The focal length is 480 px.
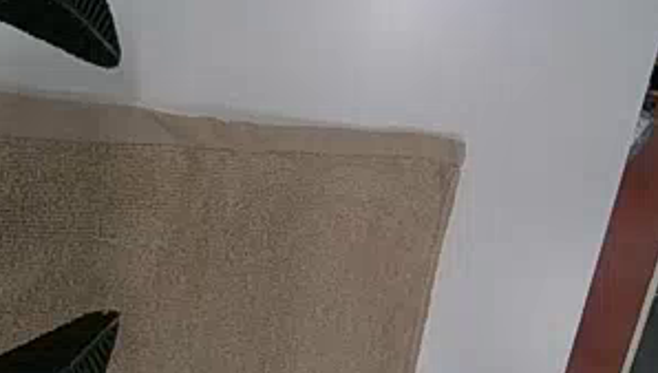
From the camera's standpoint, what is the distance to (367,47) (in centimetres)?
26.5

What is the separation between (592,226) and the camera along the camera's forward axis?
44.0 cm

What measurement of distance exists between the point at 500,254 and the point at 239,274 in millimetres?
220

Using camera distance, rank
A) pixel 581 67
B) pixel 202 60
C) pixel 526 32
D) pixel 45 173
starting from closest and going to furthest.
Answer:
1. pixel 45 173
2. pixel 202 60
3. pixel 526 32
4. pixel 581 67

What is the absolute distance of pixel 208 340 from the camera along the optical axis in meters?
0.253

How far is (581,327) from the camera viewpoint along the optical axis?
231.1cm

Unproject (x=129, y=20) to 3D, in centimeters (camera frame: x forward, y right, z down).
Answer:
(19.7, -8.4, -7.0)

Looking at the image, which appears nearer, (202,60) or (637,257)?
(202,60)

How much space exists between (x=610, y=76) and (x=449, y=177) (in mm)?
185

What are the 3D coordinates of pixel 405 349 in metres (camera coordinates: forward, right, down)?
(0.344, 0.054, 0.117)

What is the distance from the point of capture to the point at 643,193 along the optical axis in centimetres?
232.6

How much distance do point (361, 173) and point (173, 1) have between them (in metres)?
0.138

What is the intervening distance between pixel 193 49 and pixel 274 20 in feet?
0.143

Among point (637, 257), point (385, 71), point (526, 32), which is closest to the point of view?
point (385, 71)

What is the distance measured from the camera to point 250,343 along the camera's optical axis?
26.8 cm

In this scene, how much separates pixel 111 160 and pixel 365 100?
139mm

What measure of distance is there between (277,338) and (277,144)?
0.376 ft

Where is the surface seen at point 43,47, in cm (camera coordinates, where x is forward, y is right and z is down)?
(18.2, -11.2, -5.5)

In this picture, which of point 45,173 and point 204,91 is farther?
point 204,91

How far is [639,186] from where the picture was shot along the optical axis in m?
2.283

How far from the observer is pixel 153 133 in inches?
8.36

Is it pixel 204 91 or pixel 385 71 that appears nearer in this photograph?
pixel 204 91

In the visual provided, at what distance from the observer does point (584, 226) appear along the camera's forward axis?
0.433 metres
